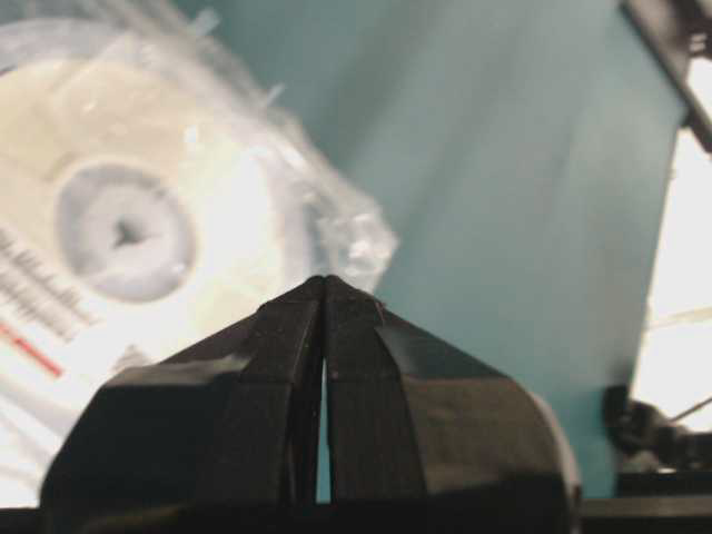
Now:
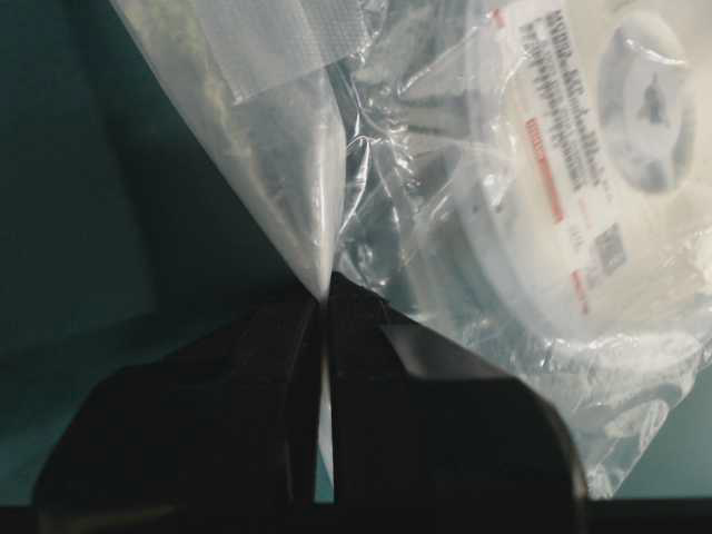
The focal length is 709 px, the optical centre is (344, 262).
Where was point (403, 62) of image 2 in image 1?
out of view
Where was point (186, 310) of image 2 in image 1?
out of view
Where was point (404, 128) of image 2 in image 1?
out of view
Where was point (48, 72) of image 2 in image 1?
out of view
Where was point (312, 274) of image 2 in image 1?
out of view
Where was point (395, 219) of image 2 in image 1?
out of view
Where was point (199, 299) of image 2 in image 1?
out of view
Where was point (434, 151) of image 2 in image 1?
out of view
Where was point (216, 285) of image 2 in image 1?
out of view
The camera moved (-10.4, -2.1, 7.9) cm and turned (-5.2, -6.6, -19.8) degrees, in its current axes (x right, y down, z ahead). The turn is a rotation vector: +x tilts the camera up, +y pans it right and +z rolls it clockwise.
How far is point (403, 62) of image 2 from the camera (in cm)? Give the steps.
Match in image 1: out of view, so can't triangulate
Depth by eye ≈ 16.5 cm
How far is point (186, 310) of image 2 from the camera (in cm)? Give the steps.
Match in image 1: out of view, so can't triangulate
Depth by eye ≈ 12.6 cm
